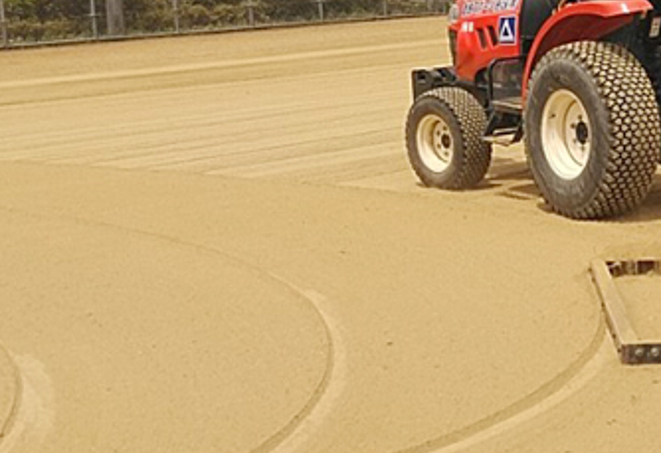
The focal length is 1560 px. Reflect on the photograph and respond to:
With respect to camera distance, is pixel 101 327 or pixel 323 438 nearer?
pixel 323 438

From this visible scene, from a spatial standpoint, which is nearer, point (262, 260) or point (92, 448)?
point (92, 448)

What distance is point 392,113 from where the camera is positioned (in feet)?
56.7

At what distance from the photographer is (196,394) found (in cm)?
668

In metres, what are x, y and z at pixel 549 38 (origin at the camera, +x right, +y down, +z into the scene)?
(1.48, -1.28, 10.49)

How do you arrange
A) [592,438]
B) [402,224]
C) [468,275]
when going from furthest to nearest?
1. [402,224]
2. [468,275]
3. [592,438]

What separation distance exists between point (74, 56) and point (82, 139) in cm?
1496

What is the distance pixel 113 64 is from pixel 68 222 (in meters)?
18.1

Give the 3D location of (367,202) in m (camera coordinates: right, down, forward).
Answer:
(0.27, -0.17, 11.28)

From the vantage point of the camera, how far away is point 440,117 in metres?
11.6

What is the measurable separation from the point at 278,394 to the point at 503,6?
541 centimetres

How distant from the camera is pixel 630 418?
6074 millimetres

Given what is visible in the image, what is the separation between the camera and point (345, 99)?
754 inches

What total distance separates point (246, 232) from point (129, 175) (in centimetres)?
332

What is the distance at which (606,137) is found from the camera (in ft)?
31.1

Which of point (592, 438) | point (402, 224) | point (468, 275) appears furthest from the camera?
point (402, 224)

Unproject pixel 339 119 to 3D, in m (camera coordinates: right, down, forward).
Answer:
(0.10, -1.16, 17.00)

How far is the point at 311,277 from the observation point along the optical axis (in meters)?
8.80

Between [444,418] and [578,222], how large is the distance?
406cm

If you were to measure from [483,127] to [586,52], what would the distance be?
1.71 m

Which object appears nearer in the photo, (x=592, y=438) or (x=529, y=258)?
(x=592, y=438)

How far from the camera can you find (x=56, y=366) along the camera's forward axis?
7217 millimetres

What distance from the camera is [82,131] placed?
1722cm
